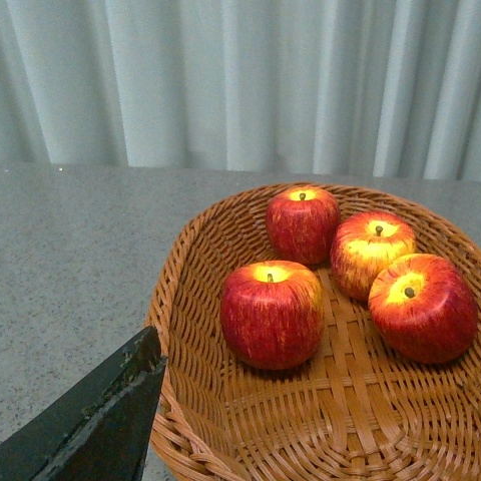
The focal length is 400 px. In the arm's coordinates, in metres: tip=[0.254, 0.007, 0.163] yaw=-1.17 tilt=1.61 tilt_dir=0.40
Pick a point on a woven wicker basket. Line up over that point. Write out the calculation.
Woven wicker basket: at (363, 413)
Where the gripper would land: below the picture
Gap right in the picture: about 0.045 m
Gap up in the picture: about 0.088 m
Picture right, in the arm's axes = (cos(yaw), sin(yaw)) = (cos(-1.17), sin(-1.17)) = (0.390, -0.921)
Picture up, in the arm's axes = (-sin(yaw), cos(yaw)) = (0.921, 0.390)
Move = gap right * picture right + gap up * picture up = 0.045 * (0.390, -0.921) + 0.088 * (0.921, 0.390) = (0.099, -0.007) m
Goal = tip + move = (0.254, 0.007) + (0.099, -0.007) = (0.353, 0.000) m
Distance to move = sqrt(0.099^2 + (-0.007)^2) = 0.099 m
Lined up before the move (within 0.02 m)? 0.099 >= 0.02, so no
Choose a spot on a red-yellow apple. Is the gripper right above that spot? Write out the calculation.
Red-yellow apple: at (370, 239)
Where the gripper would land: below the picture
Gap right in the picture: about 0.061 m
Gap up in the picture: about 0.196 m
Picture right, in the arm's axes = (cos(yaw), sin(yaw)) = (cos(-1.17), sin(-1.17)) = (0.390, -0.921)
Picture up, in the arm's axes = (-sin(yaw), cos(yaw)) = (0.921, 0.390)
Move = gap right * picture right + gap up * picture up = 0.061 * (0.390, -0.921) + 0.196 * (0.921, 0.390) = (0.204, 0.020) m
Goal = tip + move = (0.254, 0.007) + (0.204, 0.020) = (0.458, 0.027) m
Distance to move = sqrt(0.204^2 + 0.020^2) = 0.205 m
Lined up (within 0.02 m)? 0.205 >= 0.02, so no
